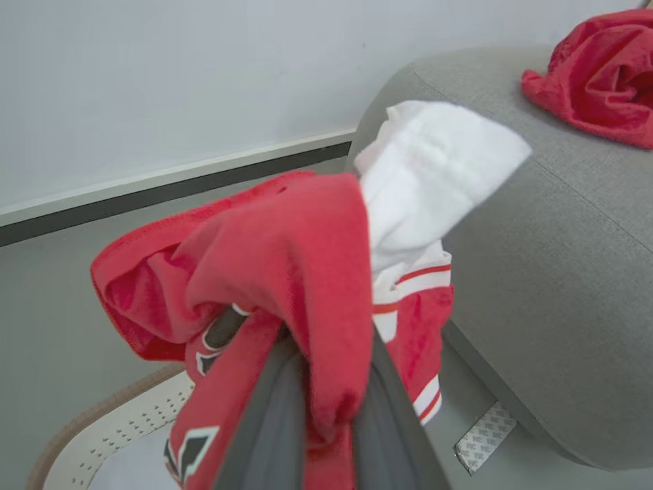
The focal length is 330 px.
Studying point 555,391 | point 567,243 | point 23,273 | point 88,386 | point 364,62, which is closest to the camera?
point 567,243

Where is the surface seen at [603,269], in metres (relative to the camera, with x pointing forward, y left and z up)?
(0.306, -0.258, -0.023)

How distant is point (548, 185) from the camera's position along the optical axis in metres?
0.336

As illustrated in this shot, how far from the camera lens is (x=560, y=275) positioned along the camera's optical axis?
0.329 m

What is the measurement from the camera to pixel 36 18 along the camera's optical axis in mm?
358

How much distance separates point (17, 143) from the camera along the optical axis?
0.430 m

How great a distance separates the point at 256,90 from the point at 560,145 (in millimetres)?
470

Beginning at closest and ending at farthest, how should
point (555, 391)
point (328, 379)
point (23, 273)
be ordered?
point (328, 379) → point (555, 391) → point (23, 273)

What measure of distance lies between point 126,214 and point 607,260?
0.694 m

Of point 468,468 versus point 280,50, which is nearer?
point 468,468

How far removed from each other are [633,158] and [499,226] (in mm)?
144

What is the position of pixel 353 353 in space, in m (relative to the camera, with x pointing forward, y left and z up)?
(0.068, -0.006, -0.023)

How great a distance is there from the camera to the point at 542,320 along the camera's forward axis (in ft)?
1.154

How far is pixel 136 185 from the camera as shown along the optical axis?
0.566 m

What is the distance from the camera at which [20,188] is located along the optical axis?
470 mm

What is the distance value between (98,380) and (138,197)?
32.0 centimetres

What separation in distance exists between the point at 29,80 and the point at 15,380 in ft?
1.254

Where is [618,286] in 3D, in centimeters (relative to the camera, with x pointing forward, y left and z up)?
(29.9, -26.8, -3.8)

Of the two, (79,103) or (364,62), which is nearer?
(79,103)

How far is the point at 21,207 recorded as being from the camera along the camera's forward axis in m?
0.480

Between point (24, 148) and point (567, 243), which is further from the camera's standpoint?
point (24, 148)

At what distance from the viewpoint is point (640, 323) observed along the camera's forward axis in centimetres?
28.9

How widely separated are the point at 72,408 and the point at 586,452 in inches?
24.55
